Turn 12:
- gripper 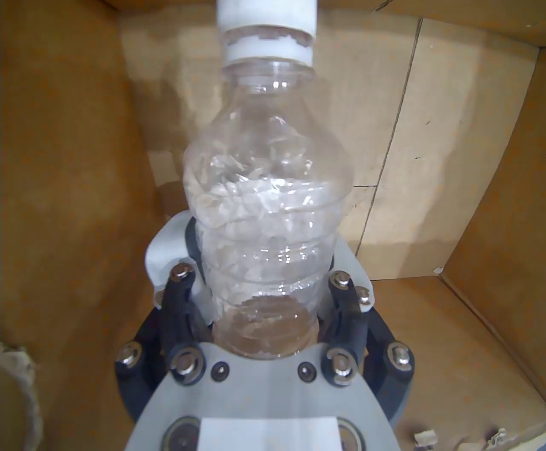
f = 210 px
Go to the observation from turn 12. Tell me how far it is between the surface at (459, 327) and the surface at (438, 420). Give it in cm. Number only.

9.2

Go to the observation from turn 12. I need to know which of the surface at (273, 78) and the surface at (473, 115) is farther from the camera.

surface at (473, 115)

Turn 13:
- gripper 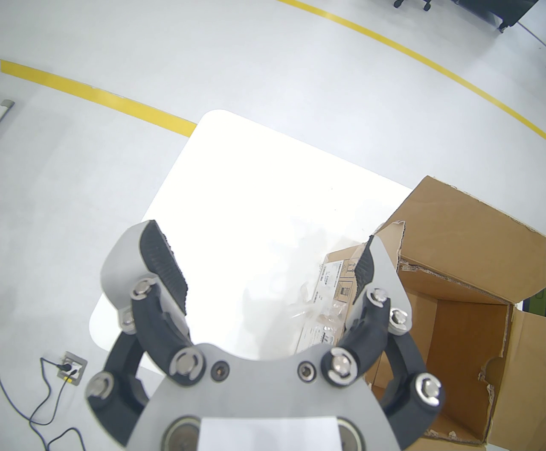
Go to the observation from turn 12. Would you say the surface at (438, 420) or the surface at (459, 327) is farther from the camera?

surface at (459, 327)

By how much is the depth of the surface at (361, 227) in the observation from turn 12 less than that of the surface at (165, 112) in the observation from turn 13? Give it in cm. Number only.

99.4

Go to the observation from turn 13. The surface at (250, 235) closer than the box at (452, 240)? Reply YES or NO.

NO

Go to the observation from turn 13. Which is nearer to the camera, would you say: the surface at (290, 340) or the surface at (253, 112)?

surface at (290, 340)

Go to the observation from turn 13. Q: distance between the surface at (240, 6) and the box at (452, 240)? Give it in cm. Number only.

212.2

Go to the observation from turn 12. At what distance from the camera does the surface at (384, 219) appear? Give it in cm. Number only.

19.1

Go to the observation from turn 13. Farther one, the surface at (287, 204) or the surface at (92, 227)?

surface at (92, 227)

